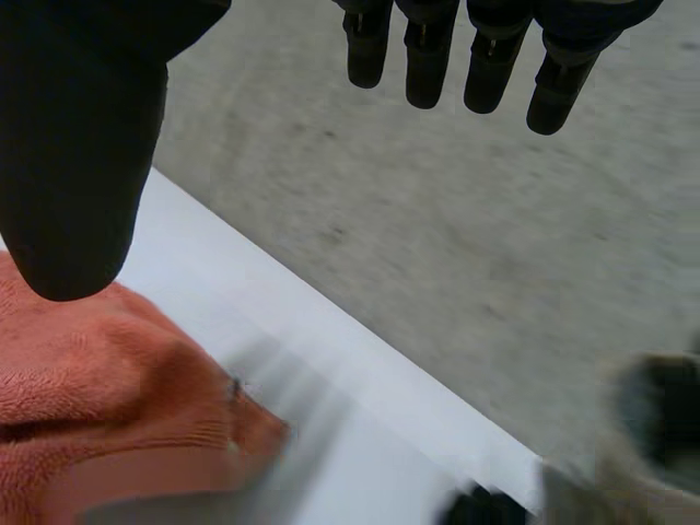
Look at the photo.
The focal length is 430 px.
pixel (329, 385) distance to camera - 37 centimeters.
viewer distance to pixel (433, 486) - 32 centimeters.
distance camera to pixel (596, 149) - 46 centimeters.
